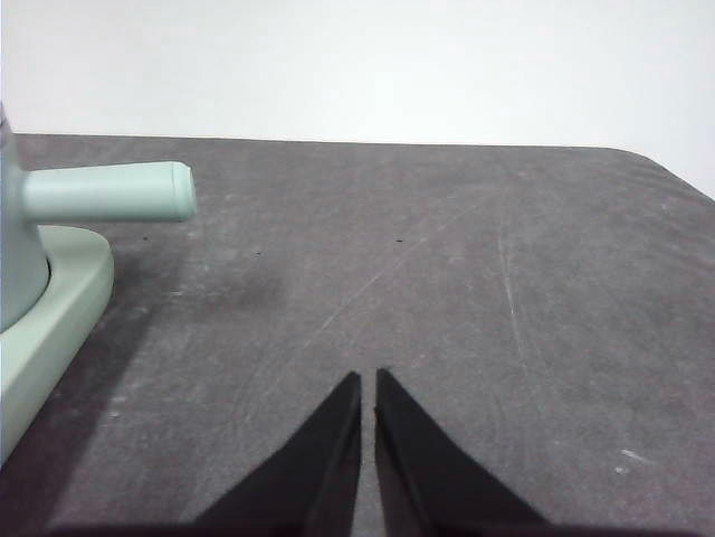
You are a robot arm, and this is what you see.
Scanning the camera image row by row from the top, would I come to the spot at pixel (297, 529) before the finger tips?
no
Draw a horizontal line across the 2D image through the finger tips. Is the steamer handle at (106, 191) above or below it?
above
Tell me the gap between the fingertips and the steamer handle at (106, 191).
196 millimeters
